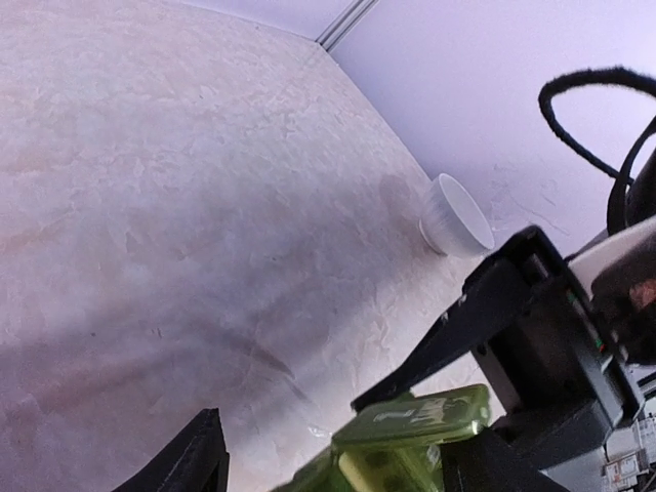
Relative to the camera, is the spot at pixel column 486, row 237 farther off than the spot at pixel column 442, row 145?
No
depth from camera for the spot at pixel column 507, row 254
It's 0.146 metres away.
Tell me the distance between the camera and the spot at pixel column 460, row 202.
Close to 0.487 metres.
